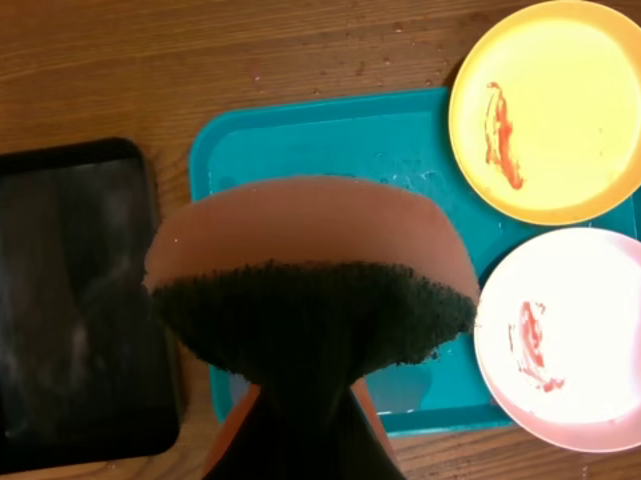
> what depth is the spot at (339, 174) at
40.1 cm
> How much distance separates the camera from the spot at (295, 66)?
40.5 cm
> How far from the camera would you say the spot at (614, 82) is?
38.6 cm
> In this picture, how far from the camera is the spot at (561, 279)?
39.5 cm
